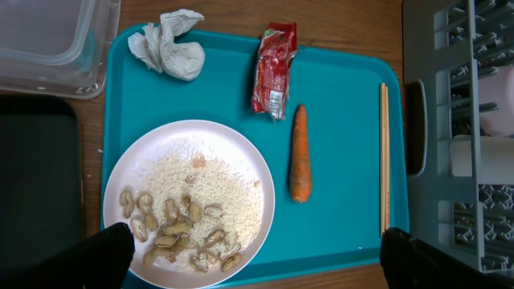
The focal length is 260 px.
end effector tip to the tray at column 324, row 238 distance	29.7cm.
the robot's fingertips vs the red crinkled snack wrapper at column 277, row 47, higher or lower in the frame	Lower.
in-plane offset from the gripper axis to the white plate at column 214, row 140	Left: 5.1cm, down: 6.0cm.
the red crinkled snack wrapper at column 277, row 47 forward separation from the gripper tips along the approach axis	28.8cm.
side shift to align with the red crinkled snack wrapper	Right: 2.6cm.
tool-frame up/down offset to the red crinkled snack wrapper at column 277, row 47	Up: 3.7cm.
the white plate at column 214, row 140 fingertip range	22.6cm.
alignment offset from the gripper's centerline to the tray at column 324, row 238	Right: 9.2cm, down: 20.2cm.
